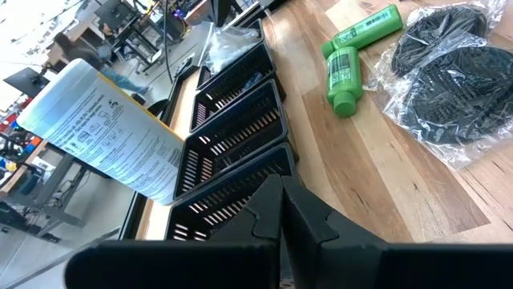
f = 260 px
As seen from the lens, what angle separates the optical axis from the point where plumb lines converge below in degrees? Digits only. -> 56
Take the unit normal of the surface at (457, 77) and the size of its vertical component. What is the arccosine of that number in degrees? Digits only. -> 4
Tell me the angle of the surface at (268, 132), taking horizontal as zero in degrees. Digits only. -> 3
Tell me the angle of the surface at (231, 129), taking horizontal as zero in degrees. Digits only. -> 86
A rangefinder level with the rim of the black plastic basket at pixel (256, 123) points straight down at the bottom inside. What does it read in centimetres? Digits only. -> 5.0
